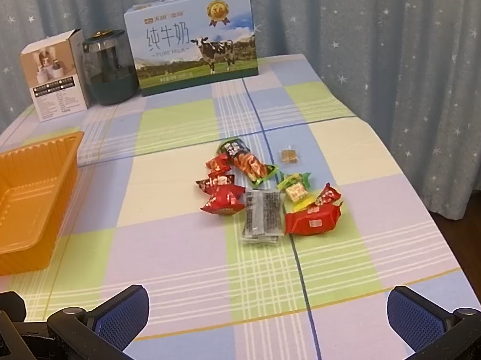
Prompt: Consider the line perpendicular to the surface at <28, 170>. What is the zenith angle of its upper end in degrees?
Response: roughly 77 deg

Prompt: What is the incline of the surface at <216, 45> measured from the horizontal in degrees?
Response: roughly 88 deg

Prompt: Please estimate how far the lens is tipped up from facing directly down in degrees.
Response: roughly 54 deg

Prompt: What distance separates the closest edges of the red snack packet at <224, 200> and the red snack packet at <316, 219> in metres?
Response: roughly 0.053 metres

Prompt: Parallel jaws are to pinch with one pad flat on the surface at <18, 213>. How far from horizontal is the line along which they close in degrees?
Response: roughly 89 deg

